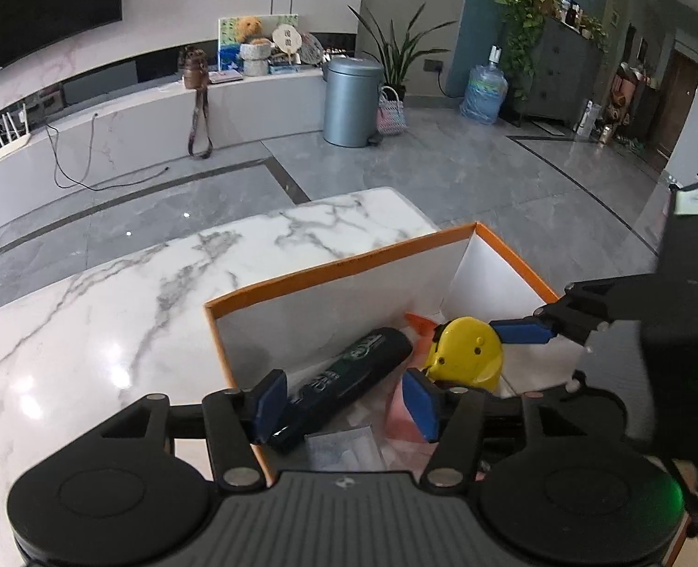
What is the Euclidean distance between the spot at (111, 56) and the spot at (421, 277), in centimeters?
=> 170.2 cm
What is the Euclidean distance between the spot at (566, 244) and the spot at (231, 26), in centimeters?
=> 176.7 cm
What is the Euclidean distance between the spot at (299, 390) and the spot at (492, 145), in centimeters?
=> 204.4 cm
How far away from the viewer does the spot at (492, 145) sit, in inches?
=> 72.3 in
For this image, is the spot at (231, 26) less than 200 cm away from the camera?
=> Yes
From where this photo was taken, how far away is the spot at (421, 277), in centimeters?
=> 28.0 cm
